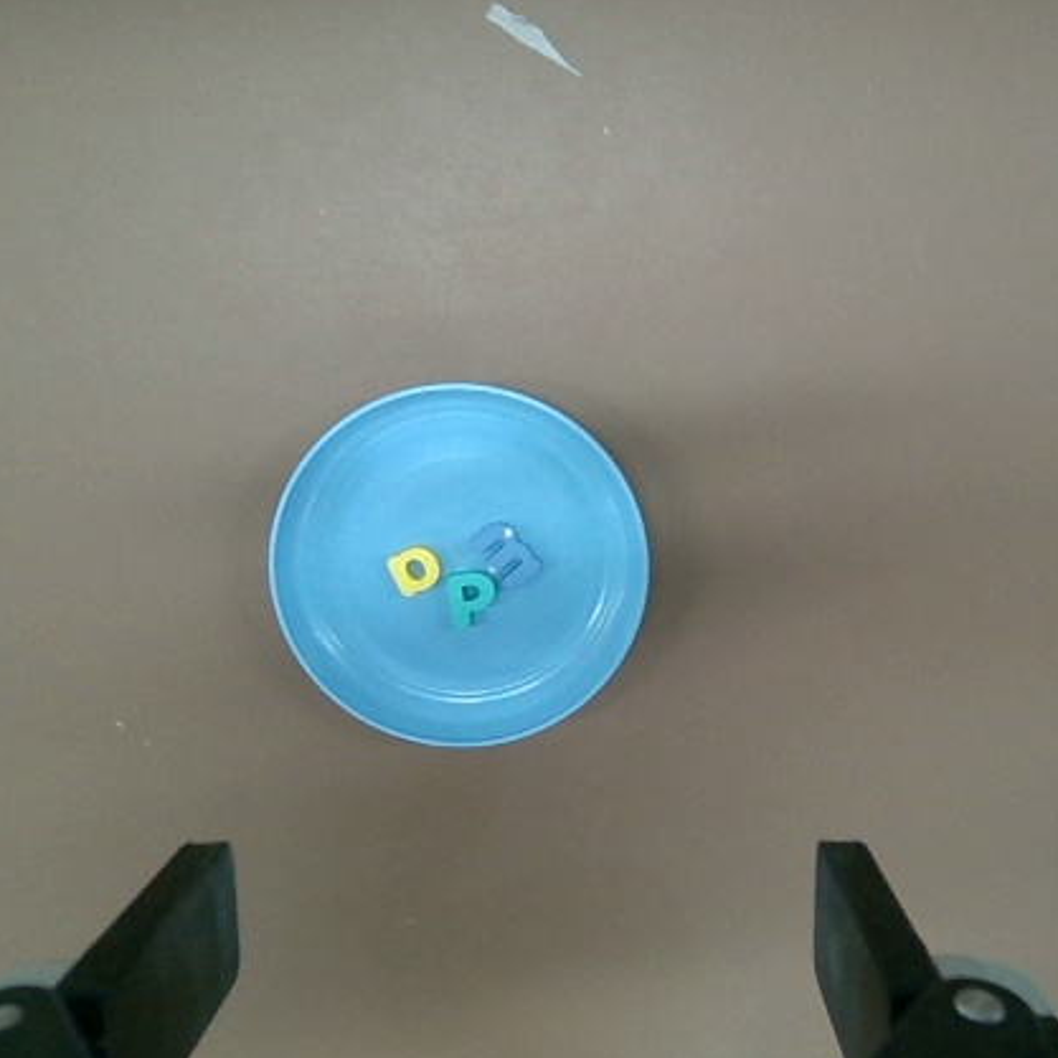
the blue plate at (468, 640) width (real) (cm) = 20
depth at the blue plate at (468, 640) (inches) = 21
